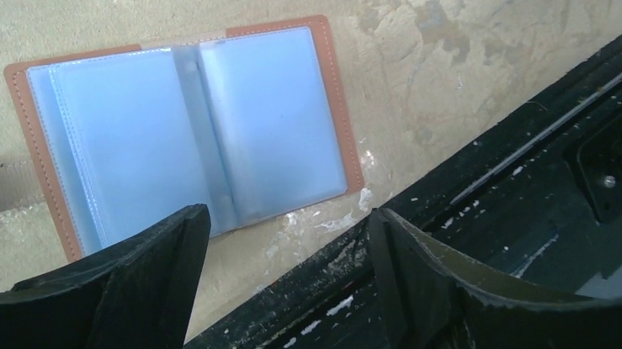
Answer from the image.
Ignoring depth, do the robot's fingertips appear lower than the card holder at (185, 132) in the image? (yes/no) Yes.
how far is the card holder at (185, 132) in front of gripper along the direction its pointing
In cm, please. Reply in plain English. The card holder at (185, 132) lies ahead of the gripper tips, along the gripper axis, by 4.6 cm.
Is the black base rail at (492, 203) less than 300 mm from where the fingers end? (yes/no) Yes.
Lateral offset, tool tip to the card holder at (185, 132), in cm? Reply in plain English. I need to move sideways to line up with the card holder at (185, 132), and the move is 5.2 cm to the left.
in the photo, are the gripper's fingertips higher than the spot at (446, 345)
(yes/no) Yes.
